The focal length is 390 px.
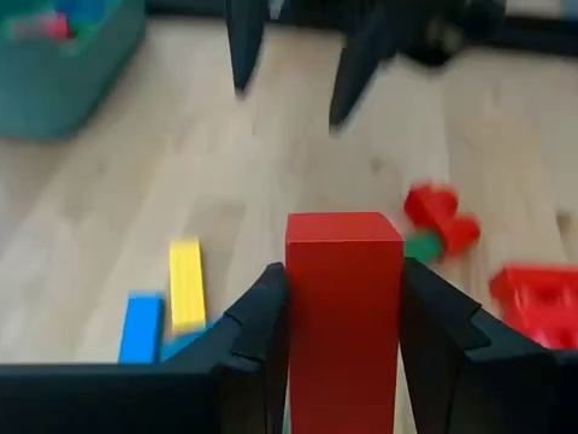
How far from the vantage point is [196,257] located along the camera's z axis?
0.308m

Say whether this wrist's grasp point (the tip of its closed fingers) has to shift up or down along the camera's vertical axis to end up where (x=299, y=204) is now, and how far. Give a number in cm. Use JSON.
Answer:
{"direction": "up", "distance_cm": 3.1}

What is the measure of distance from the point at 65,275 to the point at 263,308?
29.4 cm

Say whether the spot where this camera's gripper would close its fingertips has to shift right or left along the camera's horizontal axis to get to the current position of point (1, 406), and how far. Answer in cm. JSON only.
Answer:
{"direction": "left", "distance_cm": 3.8}

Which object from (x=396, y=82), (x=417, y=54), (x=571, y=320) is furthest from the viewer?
(x=396, y=82)

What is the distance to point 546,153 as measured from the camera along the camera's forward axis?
39.6 centimetres

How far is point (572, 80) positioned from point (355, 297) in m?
0.528

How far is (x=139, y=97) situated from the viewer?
43.7 cm

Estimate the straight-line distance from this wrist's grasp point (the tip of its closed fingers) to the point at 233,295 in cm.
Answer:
20.8

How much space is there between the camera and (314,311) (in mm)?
96

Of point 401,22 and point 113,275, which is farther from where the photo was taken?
point 113,275

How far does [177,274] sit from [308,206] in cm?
12.8

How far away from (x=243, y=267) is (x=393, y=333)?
0.232 meters

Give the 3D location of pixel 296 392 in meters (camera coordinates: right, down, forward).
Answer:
(0.002, 0.046, 0.102)

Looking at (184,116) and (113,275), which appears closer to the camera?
(113,275)

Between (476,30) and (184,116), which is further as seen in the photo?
(184,116)

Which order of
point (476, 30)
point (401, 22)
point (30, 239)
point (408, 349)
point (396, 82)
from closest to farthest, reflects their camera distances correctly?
1. point (408, 349)
2. point (401, 22)
3. point (476, 30)
4. point (30, 239)
5. point (396, 82)

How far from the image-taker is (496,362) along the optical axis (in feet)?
0.186

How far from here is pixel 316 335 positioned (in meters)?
0.098

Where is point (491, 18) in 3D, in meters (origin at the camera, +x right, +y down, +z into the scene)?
(0.104, -0.101, 0.197)

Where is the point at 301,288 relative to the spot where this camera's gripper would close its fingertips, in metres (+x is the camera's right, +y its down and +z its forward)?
(-0.008, -0.003, -0.014)

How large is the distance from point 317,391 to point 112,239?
0.923ft

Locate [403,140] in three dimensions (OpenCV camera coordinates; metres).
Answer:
(0.119, -0.079, 0.404)

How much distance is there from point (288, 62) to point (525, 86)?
0.931 ft

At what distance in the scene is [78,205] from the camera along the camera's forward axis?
0.352m

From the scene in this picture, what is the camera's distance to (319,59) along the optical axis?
1.577ft

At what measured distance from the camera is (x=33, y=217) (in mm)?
345
